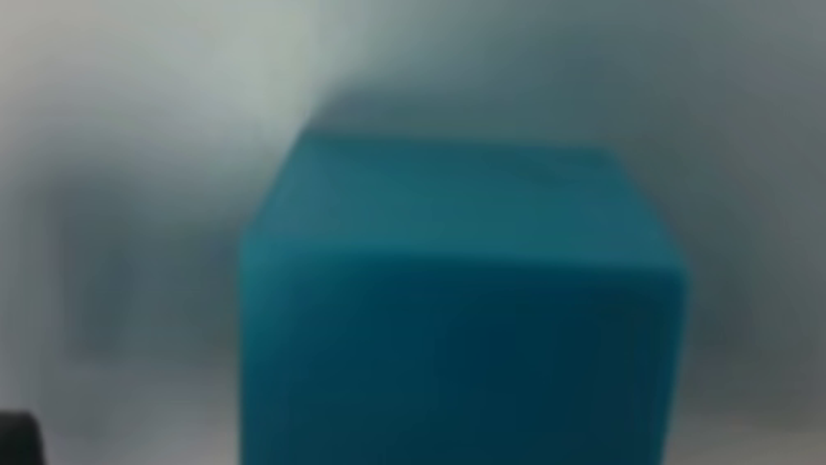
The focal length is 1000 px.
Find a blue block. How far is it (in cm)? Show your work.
Pixel: (463, 309)
Edge pixels: (242, 361), (675, 361)
Span in the image = 675 − 242 = 433 px
Real span ≈ 4.2 cm
Depth = focal length × real span ÷ span in the image = 1000 × 4.2 ÷ 433 = 9.7 cm
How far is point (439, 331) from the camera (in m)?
0.096
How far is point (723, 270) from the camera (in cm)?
13.5
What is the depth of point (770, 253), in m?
0.134
